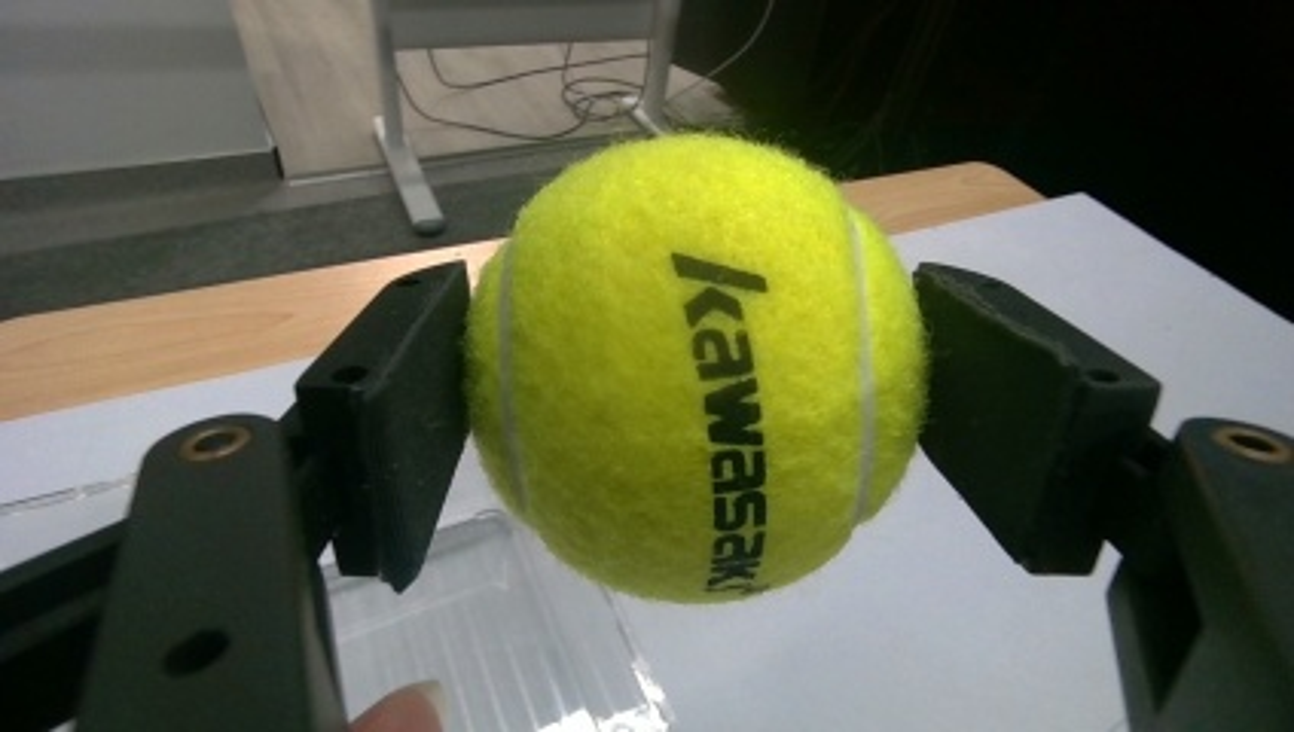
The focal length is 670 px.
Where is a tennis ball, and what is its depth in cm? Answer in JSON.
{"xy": [697, 343], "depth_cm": 6.2}
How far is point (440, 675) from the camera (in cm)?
22.9
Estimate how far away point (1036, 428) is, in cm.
7.6
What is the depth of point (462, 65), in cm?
225.3
